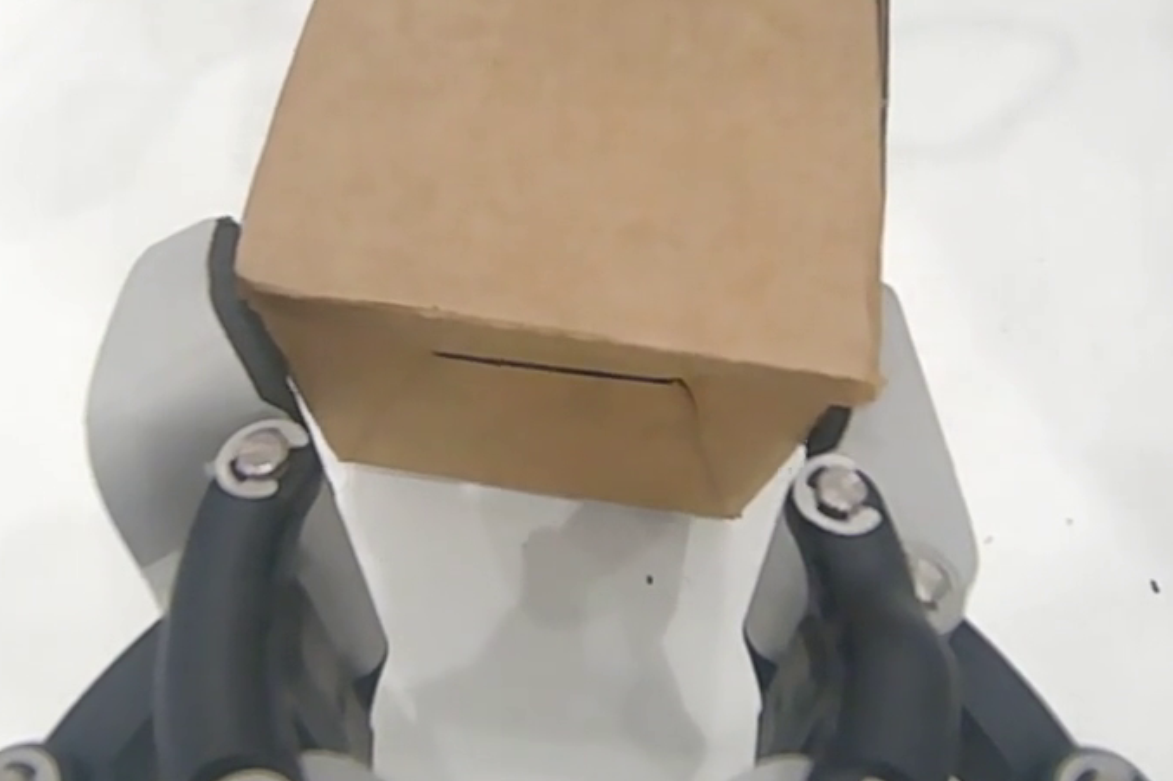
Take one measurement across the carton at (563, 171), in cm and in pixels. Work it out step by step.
True size ≈ 7.6 cm
Edge pixels: (269, 133), (882, 214)
Size in pixels = √((882 - 269)² + (214 - 133)²) = 618 px
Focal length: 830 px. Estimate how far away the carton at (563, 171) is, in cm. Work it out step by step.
Depth = focal length × true size / size in pixels = 830 × 7.6 / 618 = 10.2 cm
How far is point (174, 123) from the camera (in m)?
0.21
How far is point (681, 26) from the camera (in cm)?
11.1
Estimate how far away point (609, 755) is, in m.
0.15
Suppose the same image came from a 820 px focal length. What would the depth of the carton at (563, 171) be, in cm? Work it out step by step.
Depth = focal length × true size / size in pixels = 820 × 7.6 / 618 = 10.1 cm
